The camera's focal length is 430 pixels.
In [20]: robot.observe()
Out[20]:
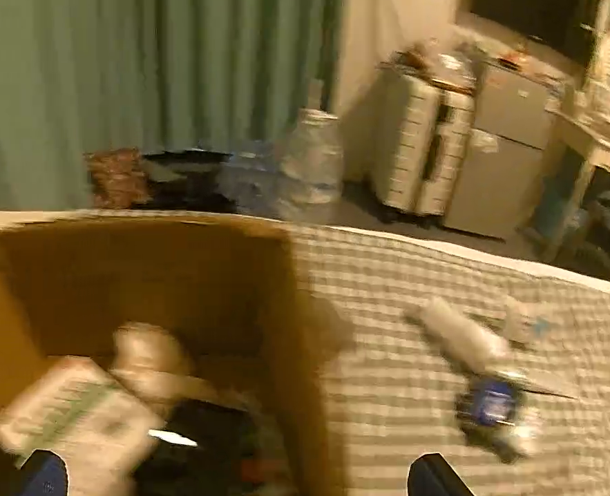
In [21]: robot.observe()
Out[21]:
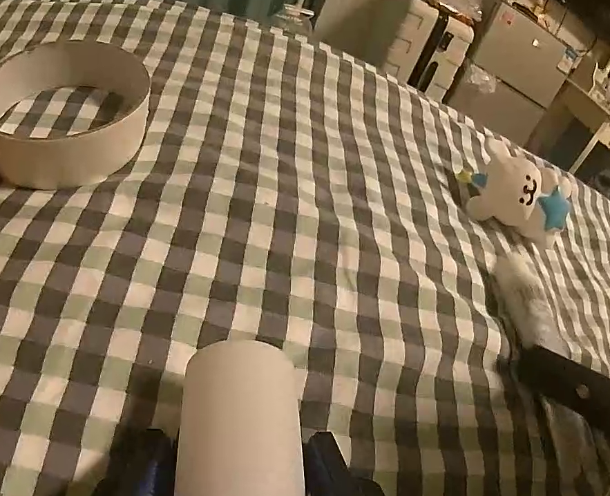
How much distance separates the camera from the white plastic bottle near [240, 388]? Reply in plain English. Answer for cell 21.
The white plastic bottle near [240, 388] appears at a camera distance of 9.8cm.

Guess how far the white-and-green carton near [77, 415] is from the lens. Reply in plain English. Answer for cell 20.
The distance between the lens and the white-and-green carton near [77, 415] is 19.4cm.

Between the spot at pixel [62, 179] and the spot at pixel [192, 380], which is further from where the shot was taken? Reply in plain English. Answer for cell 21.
Measured from the camera, the farther of the spot at pixel [192, 380] and the spot at pixel [62, 179] is the spot at pixel [62, 179].

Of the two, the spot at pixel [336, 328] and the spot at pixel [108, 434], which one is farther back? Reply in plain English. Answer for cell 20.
Out of the spot at pixel [336, 328] and the spot at pixel [108, 434], the one further from the camera is the spot at pixel [336, 328].

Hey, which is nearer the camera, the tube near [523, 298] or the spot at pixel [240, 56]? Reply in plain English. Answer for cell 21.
Depth-wise, of the tube near [523, 298] and the spot at pixel [240, 56], the nearer is the tube near [523, 298].

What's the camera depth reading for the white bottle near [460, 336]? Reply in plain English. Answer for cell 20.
The white bottle near [460, 336] has a depth from the camera of 38.8cm.

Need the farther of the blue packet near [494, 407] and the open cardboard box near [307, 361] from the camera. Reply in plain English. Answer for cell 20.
Seen from the camera, of the blue packet near [494, 407] and the open cardboard box near [307, 361] the further one is the blue packet.

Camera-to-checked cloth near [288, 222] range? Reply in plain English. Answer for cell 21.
The camera's distance to the checked cloth near [288, 222] comes out to 17.8cm.

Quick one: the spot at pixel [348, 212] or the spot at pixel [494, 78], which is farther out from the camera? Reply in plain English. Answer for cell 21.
As for the spot at pixel [494, 78] and the spot at pixel [348, 212], the farther away is the spot at pixel [494, 78].

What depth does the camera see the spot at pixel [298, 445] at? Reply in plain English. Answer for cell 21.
Relative to the camera, the spot at pixel [298, 445] sits at a depth of 9.6cm.

